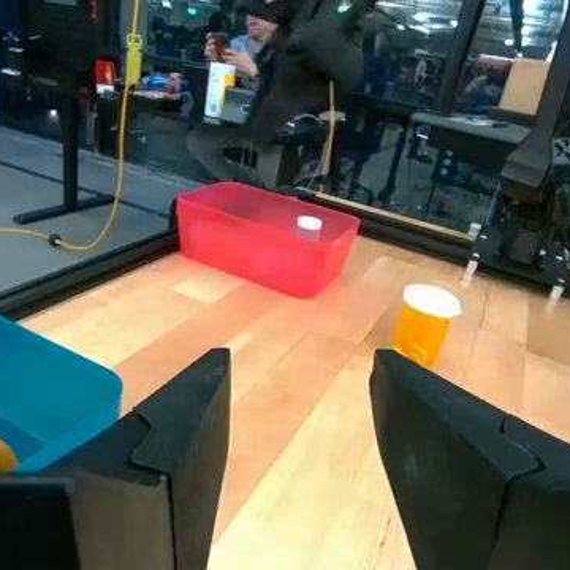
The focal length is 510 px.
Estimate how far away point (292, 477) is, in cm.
30.9
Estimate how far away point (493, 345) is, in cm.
51.5
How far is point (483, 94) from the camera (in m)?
1.30
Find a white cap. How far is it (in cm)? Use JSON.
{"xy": [431, 300], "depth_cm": 42.4}
